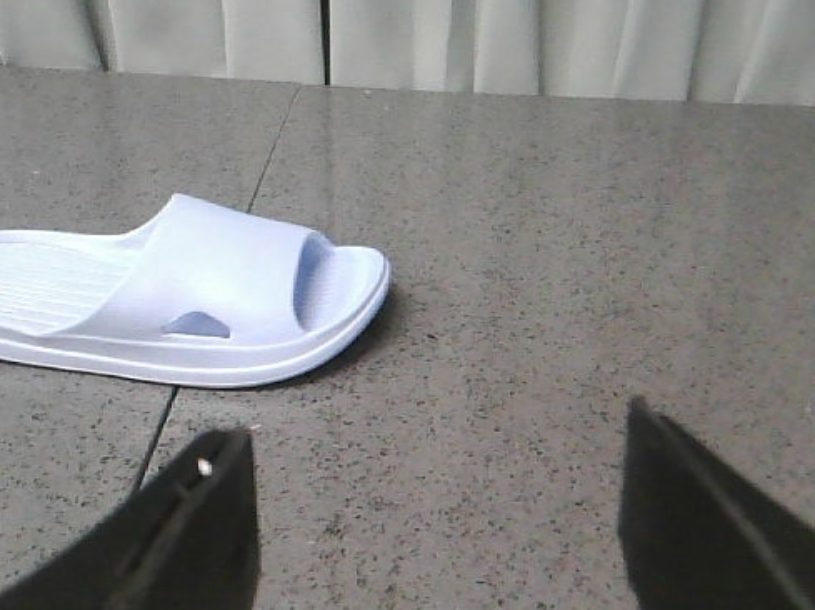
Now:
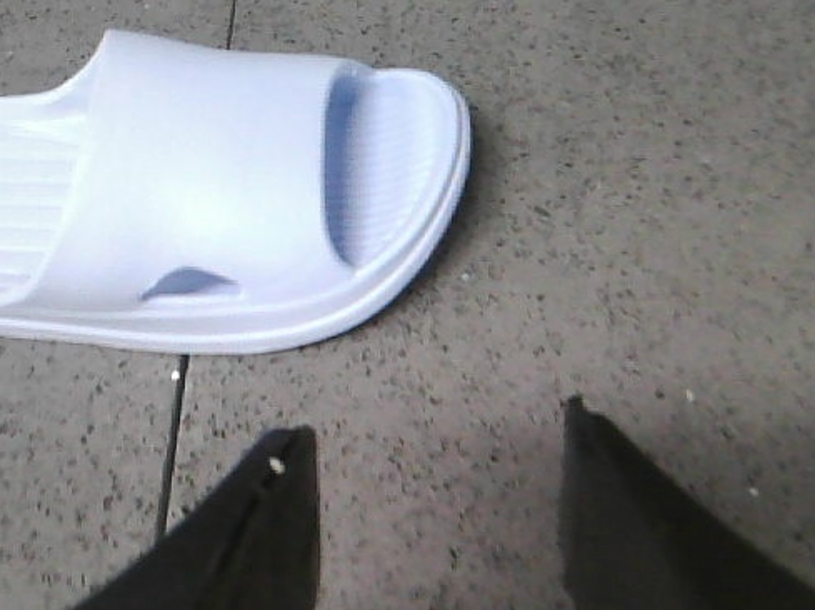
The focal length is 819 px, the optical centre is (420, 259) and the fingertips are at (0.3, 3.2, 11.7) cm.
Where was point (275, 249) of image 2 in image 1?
[258, 306]
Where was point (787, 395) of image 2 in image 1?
[577, 435]
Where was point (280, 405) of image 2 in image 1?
[239, 418]
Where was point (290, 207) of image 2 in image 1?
[271, 287]
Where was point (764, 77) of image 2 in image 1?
[578, 287]
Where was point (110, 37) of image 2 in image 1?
[177, 197]
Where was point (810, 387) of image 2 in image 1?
[593, 432]
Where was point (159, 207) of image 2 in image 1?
[190, 274]
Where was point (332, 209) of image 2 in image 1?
[297, 299]
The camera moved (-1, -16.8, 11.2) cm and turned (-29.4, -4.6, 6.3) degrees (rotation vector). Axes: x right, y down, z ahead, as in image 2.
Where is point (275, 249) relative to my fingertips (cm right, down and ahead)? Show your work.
Match in image 1: (258, 306)
Lens distortion: small
With the camera's turn undone = (258, 306) rotated by (29.4, 4.6, -6.3) degrees = (295, -123)
Shift in y = -123 - 249 = -372 px
Pixels from centre = -123 - 259 = -382 px
Depth = (focal length × move down - pixels from centre × move ahead) / shift = (819 × (-16.8) - (-382) × 11.2) / (-372) = (-13759.2 - (-4278.4)) / (-372) = -9480.8 / (-372) = 25.5 cm
Right of the camera = (x - centre x) × depth / focal length = (275 - 420) × 25.5 / 819 = -4.5 cm
Down from the camera = (y - centre y) × depth / focal length = (249 - 259) × 25.5 / 819 = -0.3 cm
Offset = (right, down, depth) - fingertips = (-4.5, -0.3, 25.5) - (0.3, 3.2, 11.7) = (-4.8, -3.5, 13.8) cm
Would closing now pinch that exact spot? no
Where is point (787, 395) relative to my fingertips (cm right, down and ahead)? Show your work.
Match in image 1: (577, 435)
Lens distortion: small
With the camera's turn undone = (577, 435) rotated by (29.4, 4.6, -6.3) degrees = (649, -20)
Shift in y = -20 - 395 = -415 px
Pixels from centre = -20 - 259 = -279 px
Depth = (focal length × move down - pixels from centre × move ahead) / shift = (819 × (-16.8) - (-279) × 11.2) / (-415) = (-13759.2 - (-3124.8)) / (-415) = -10634.4 / (-415) = 25.6 cm
Right of the camera = (x - centre x) × depth / focal length = (787 - 420) × 25.6 / 819 = 11.5 cm
Down from the camera = (y - centre y) × depth / focal length = (395 - 259) × 25.6 / 819 = 4.3 cm
Offset = (right, down, depth) - fingertips = (11.5, 4.3, 25.6) - (0.3, 3.2, 11.7) = (11.2, 1.1, 13.9) cm
Would closing now pinch that exact spot? no
